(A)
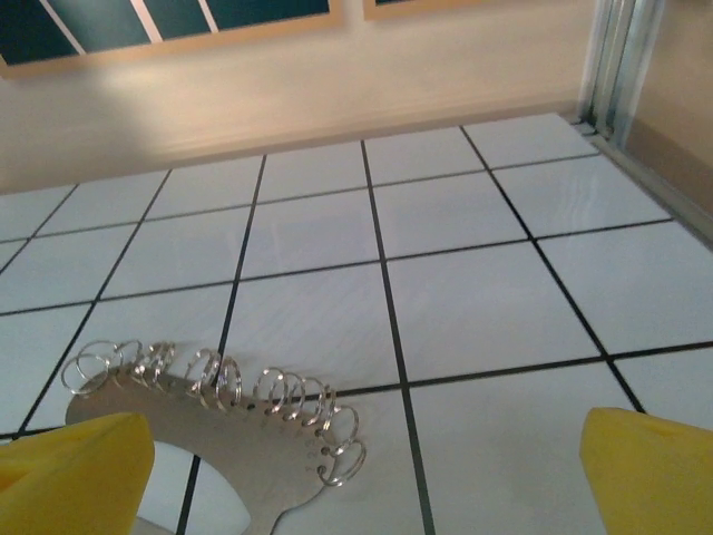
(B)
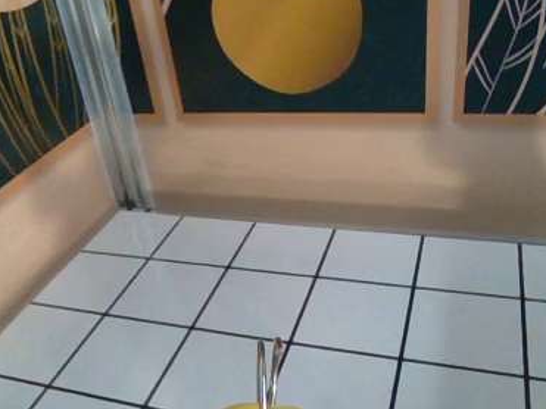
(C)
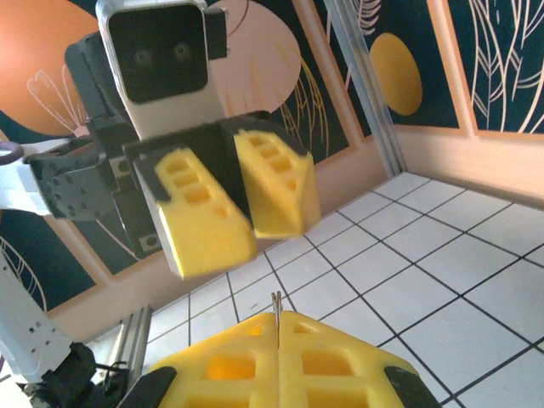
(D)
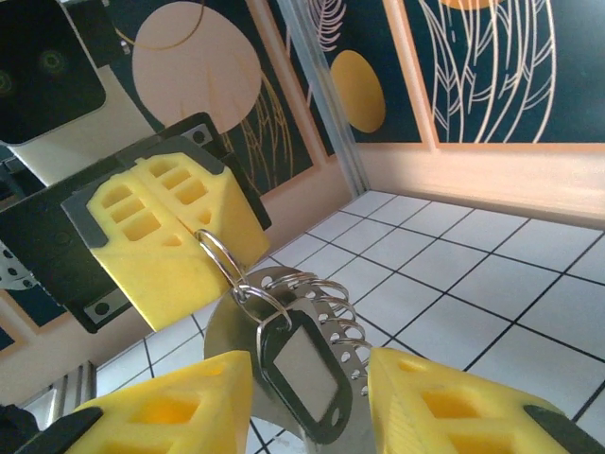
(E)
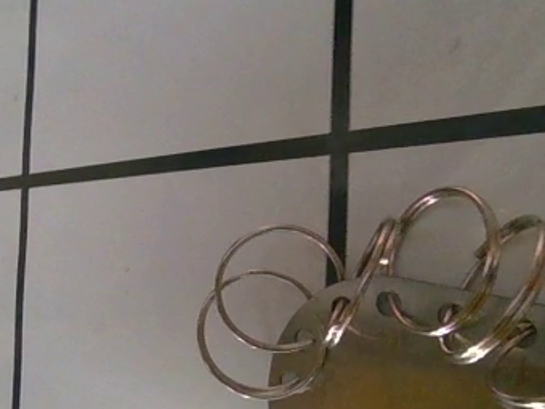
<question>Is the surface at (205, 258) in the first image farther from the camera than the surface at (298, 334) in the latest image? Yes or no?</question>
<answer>yes</answer>
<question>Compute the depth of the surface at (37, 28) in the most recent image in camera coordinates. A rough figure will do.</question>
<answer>178 mm</answer>
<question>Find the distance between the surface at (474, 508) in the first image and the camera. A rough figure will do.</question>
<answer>170 mm</answer>
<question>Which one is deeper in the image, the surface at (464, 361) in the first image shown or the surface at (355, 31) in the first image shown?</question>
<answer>the surface at (355, 31) in the first image shown</answer>
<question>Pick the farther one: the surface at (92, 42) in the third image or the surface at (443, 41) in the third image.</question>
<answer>the surface at (443, 41) in the third image</answer>
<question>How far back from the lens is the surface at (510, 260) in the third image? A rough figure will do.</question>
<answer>451 mm</answer>
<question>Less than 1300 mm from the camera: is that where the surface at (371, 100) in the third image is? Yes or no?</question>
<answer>yes</answer>
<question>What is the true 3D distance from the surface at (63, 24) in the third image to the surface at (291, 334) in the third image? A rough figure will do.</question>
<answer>791 mm</answer>
